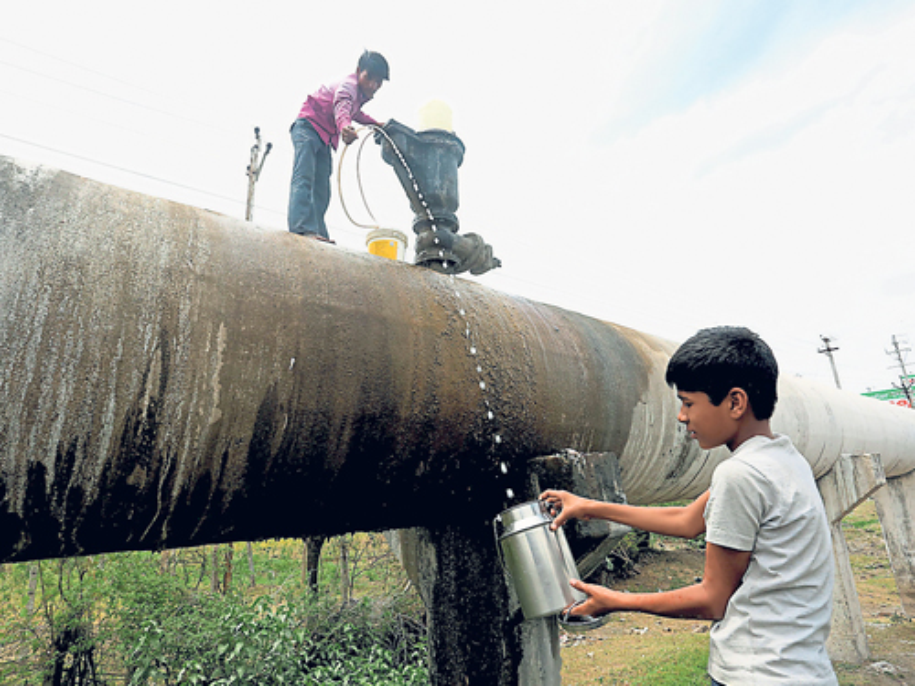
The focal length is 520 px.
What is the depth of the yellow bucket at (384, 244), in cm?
256.4
